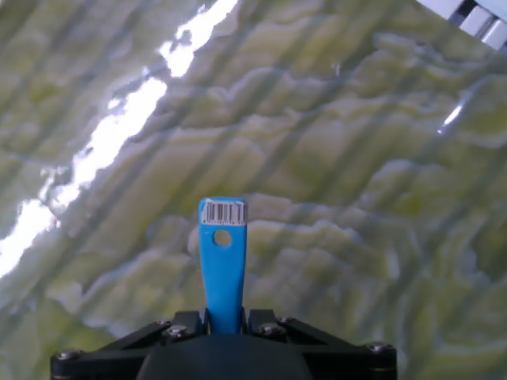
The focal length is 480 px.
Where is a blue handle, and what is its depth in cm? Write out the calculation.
Location: (222, 259)
Opposite edges: (201, 265), (244, 265)
Apparent size = 244 − 201 = 43 px
Actual size ≈ 1.4 cm
Distance from the camera = focal length × actual size / apparent size = 480 × 1.4 / 43 = 15.6 cm
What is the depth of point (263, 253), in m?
0.34
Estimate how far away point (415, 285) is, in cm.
32.0
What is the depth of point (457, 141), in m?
0.33
